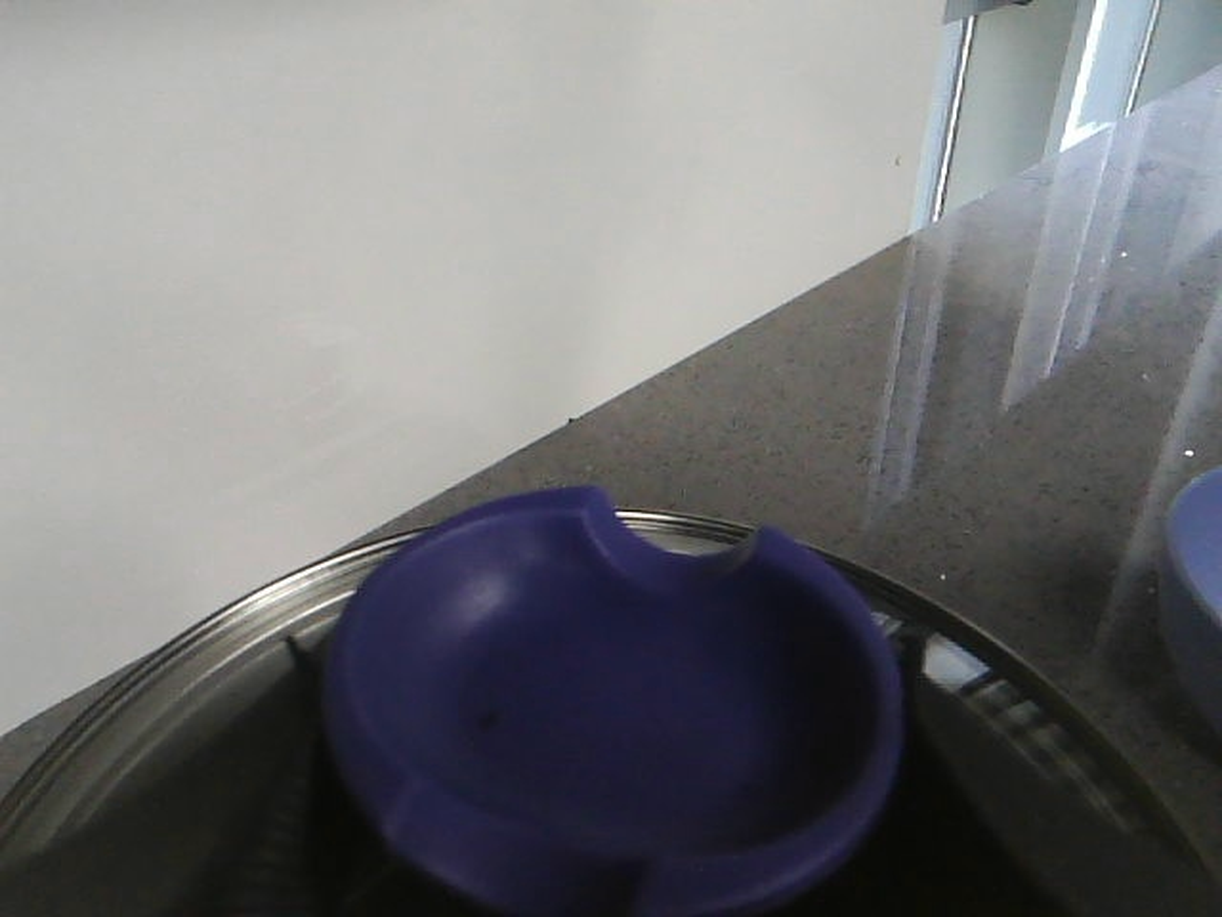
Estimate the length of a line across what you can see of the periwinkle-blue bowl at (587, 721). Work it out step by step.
Actual span: about 6.2 cm
Opposite edges: (325, 702), (900, 702)
Apparent span = 900 - 325 = 575 px
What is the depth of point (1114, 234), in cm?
73.2
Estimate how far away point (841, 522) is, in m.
0.451
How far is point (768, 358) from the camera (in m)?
0.580
